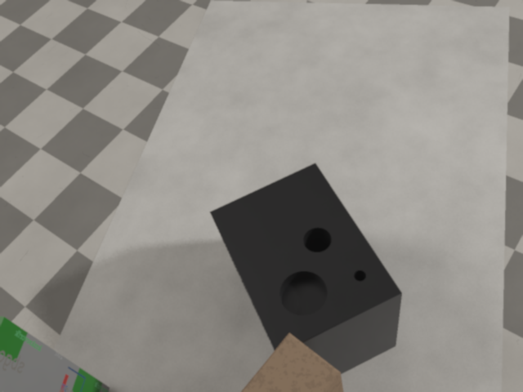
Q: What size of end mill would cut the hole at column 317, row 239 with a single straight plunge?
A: 1.4 cm
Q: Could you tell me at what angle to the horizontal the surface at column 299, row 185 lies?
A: 0 degrees
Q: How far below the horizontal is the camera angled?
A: 55 degrees
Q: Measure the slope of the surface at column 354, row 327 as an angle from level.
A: 90 degrees
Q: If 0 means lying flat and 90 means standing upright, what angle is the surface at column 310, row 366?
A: 0 degrees
